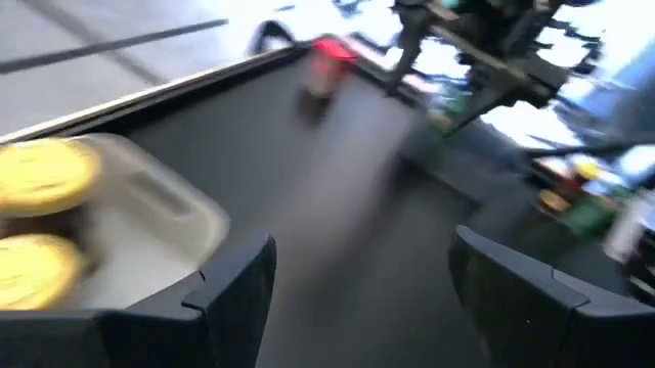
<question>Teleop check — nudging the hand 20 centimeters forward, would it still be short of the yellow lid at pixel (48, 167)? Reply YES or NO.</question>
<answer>NO</answer>
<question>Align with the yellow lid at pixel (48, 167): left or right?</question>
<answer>Left</answer>
